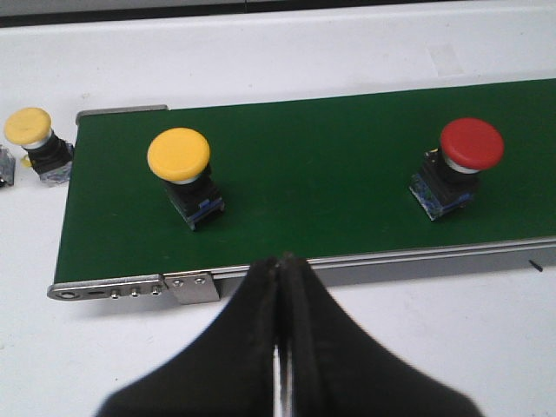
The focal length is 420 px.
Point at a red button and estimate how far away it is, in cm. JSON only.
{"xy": [472, 142], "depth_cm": 27.4}
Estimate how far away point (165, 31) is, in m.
0.52
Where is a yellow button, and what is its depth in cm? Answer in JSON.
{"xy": [178, 154], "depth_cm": 26.4}
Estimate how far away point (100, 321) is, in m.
0.35
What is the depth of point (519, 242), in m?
0.32
